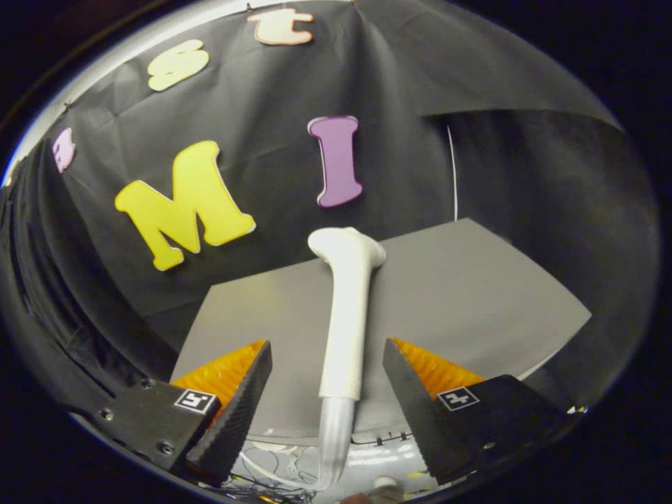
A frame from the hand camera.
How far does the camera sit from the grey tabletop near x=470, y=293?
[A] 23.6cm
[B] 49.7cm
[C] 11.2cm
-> [A] 23.6cm
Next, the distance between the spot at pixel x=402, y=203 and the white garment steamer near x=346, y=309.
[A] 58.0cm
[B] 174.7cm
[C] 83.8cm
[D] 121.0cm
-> [A] 58.0cm
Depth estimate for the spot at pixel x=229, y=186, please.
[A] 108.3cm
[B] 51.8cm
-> [B] 51.8cm
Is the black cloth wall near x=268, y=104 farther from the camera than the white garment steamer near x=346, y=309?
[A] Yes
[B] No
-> [A] Yes
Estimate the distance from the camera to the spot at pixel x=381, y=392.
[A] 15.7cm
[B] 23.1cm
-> [A] 15.7cm
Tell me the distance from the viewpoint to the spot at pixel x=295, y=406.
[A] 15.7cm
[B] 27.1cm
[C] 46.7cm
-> [A] 15.7cm
